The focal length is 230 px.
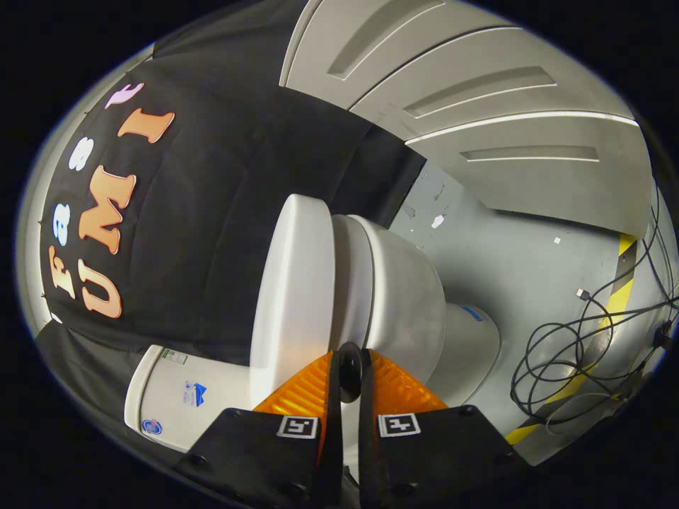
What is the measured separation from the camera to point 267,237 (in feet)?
2.824

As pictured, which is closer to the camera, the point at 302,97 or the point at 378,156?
the point at 302,97

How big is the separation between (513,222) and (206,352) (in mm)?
1385

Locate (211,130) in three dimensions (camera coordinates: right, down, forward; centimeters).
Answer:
(-48.5, -53.8, 65.0)

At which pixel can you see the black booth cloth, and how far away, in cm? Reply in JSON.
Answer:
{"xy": [211, 212], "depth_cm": 76.2}

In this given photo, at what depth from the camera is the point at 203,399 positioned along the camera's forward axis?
0.324m

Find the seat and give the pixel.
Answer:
(351, 268)

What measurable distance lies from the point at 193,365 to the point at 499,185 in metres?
0.785

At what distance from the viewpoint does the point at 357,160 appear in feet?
2.815

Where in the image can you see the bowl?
(409, 304)

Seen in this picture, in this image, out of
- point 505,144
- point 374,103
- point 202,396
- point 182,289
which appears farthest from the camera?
point 182,289

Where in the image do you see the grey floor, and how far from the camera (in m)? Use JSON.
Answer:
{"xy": [515, 268], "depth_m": 0.416}

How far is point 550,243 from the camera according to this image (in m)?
0.347

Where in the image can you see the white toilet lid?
[293, 283]

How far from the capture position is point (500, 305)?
0.422 metres

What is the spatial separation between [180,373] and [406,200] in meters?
0.987

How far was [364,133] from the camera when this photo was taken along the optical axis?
81.8 centimetres

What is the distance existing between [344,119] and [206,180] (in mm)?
593

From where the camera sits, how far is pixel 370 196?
3.061 feet

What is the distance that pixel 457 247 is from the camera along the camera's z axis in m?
0.592

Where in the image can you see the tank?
[176,399]

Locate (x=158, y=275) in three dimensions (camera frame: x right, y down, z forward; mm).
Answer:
(-764, 88, 753)

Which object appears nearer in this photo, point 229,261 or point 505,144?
point 505,144
